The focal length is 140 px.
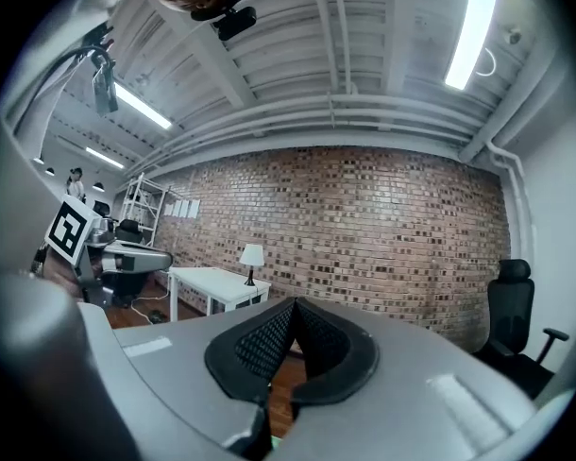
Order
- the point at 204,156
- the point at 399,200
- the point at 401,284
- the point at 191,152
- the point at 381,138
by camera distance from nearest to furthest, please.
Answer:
the point at 401,284 < the point at 399,200 < the point at 381,138 < the point at 204,156 < the point at 191,152

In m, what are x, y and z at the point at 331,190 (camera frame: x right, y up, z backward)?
(0.449, 0.413, -1.390)

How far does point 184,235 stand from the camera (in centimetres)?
199.0

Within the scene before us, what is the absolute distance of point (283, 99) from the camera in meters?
1.475

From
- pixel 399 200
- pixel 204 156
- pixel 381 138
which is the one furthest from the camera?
pixel 204 156

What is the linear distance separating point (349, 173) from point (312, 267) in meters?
1.048

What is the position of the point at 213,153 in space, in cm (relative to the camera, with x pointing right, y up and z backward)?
(-129.3, 131.5, -214.3)

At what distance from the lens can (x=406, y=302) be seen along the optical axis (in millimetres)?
972

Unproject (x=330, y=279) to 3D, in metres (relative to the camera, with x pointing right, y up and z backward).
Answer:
(0.391, -0.449, -1.240)

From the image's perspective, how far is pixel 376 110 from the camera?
3.253 feet

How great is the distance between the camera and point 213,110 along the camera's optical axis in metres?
1.684

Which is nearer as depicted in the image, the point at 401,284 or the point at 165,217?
the point at 401,284

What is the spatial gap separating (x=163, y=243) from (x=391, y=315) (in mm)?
3466

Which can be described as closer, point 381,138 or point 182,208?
point 381,138

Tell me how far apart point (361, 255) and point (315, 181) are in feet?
2.889

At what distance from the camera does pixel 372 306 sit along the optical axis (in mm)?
1073

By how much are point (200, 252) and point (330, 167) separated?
198.0cm

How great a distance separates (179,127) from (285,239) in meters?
2.943

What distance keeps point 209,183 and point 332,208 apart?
1.865m

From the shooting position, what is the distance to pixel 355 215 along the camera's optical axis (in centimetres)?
126.8

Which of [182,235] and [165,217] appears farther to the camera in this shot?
[165,217]

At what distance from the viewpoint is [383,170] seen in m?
1.245

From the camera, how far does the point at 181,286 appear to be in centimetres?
182.7
